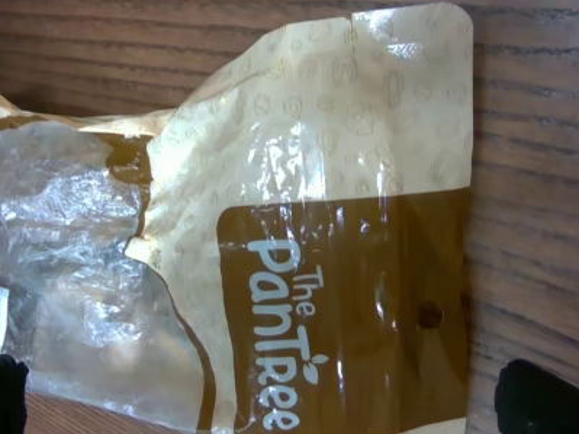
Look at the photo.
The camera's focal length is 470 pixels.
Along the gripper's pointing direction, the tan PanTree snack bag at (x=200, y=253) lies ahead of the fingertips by 0.043 m.
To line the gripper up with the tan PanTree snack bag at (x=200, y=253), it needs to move 0.020 m to the left.
